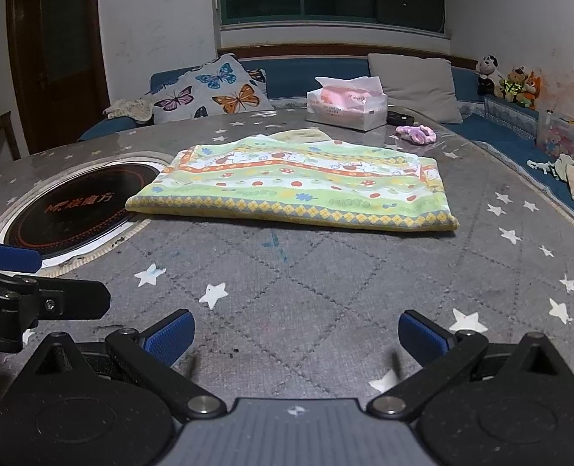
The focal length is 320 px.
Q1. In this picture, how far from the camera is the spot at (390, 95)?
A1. 69.1 inches

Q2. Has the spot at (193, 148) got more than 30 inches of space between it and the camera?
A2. no

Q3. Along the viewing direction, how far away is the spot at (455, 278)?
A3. 8.1 inches

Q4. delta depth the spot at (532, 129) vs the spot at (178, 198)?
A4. 44.6 inches

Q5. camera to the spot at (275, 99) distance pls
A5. 72.2 inches

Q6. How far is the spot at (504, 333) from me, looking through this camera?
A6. 6.3 inches

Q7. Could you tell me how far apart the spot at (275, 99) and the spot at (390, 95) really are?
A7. 28.0 inches

